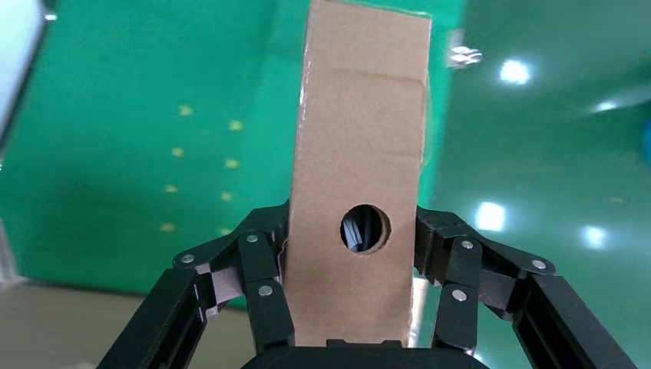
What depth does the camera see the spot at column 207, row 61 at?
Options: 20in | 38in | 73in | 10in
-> 20in
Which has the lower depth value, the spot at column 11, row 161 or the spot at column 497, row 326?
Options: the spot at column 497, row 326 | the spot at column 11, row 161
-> the spot at column 11, row 161
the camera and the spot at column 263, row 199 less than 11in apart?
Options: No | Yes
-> No
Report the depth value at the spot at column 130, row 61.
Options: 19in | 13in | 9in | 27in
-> 19in
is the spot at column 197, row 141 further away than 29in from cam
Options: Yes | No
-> No
